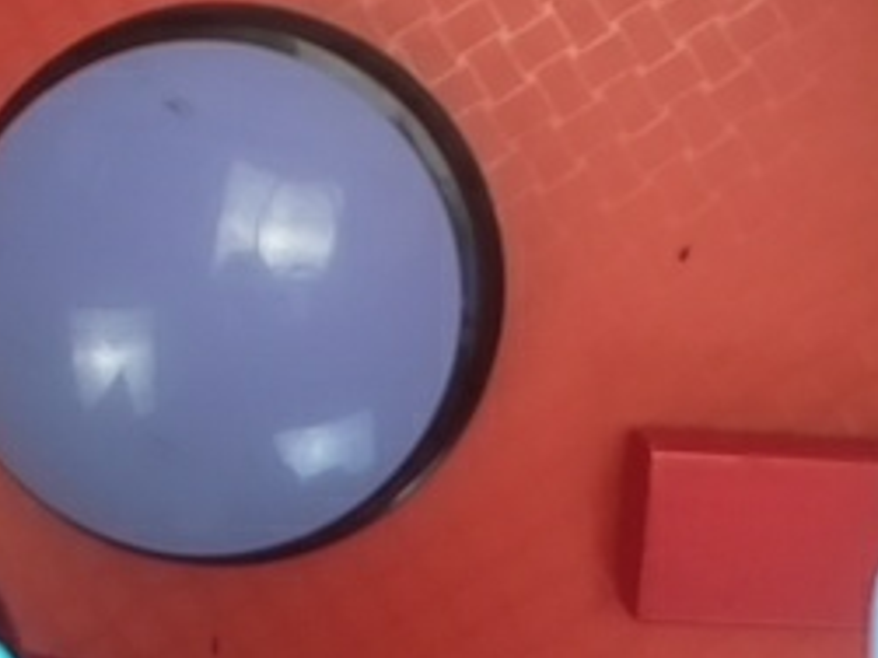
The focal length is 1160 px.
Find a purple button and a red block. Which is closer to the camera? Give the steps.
Purple button: pixel (225, 257), depth ≈ 15.0 cm
Red block: pixel (753, 530), depth ≈ 18.0 cm
Compare the depths: 15.0 < 18.0
Closer: purple button
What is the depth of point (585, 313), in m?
0.19
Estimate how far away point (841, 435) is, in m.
0.19
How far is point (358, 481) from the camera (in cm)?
15.5
